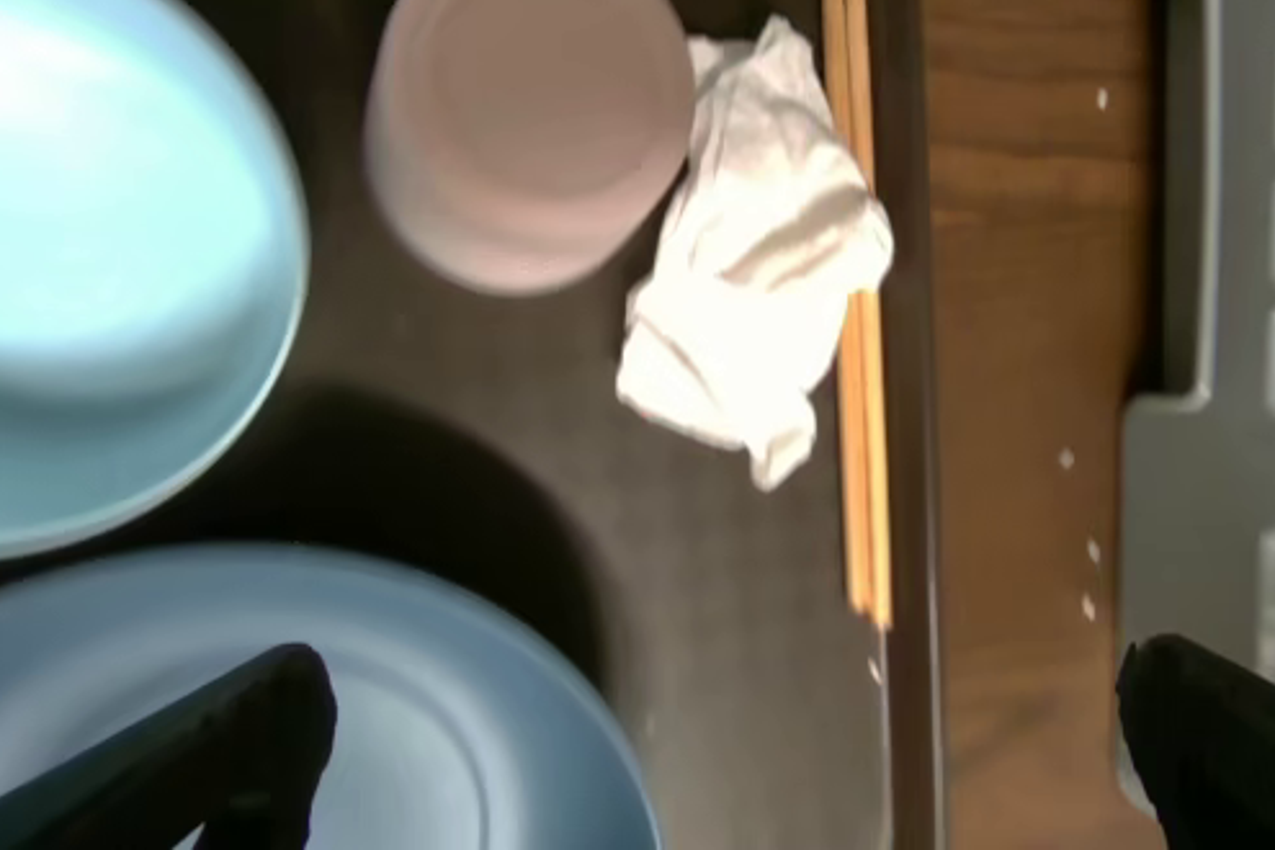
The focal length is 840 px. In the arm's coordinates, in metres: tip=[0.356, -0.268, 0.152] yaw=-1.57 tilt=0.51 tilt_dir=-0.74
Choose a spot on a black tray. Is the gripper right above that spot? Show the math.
Black tray: at (446, 452)
Where the gripper would land: (536, 458)
Offset right in the image ≈ -0.025 m
Offset up in the image ≈ 0.003 m
Image right, in the arm's axes = (cos(yaw), sin(yaw)) = (cos(-1.57), sin(-1.57)) = (0.001, -1.000)
Image up, in the arm's axes = (-sin(yaw), cos(yaw)) = (1.000, 0.001)
Move = offset right * image right + offset up * image up = -0.025 * (0.001, -1.000) + 0.003 * (1.000, 0.001) = (0.003, 0.025) m
Goal = tip + move = (0.356, -0.268) + (0.003, 0.025) = (0.359, -0.243) m
Distance to move = sqrt(0.003^2 + 0.025^2) = 0.025 m
Lined up (within 0.02 m)? 0.025 >= 0.02, so no
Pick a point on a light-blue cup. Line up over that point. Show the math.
Light-blue cup: at (101, 207)
Where the gripper would land: (536, 458)
Offset right in the image ≈ -0.102 m
Offset up in the image ≈ 0.066 m
Image right, in the arm's axes = (cos(yaw), sin(yaw)) = (cos(-1.57), sin(-1.57)) = (0.001, -1.000)
Image up, in the arm's axes = (-sin(yaw), cos(yaw)) = (1.000, 0.001)
Move = offset right * image right + offset up * image up = -0.102 * (0.001, -1.000) + 0.066 * (1.000, 0.001) = (0.066, 0.102) m
Goal = tip + move = (0.356, -0.268) + (0.066, 0.102) = (0.422, -0.166) m
Distance to move = sqrt(0.066^2 + 0.102^2) = 0.121 m
Lined up before the move (within 0.02 m)? 0.121 >= 0.02, so no
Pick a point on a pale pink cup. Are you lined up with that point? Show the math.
Pale pink cup: at (531, 94)
Where the gripper would land: (536, 458)
Offset right in the image ≈ -0.012 m
Offset up in the image ≈ 0.081 m
Image right, in the arm's axes = (cos(yaw), sin(yaw)) = (cos(-1.57), sin(-1.57)) = (0.001, -1.000)
Image up, in the arm's axes = (-sin(yaw), cos(yaw)) = (1.000, 0.001)
Move = offset right * image right + offset up * image up = -0.012 * (0.001, -1.000) + 0.081 * (1.000, 0.001) = (0.081, 0.012) m
Goal = tip + move = (0.356, -0.268) + (0.081, 0.012) = (0.437, -0.256) m
Distance to move = sqrt(0.081^2 + 0.012^2) = 0.082 m
Lined up (within 0.02 m)? 0.082 >= 0.02, so no
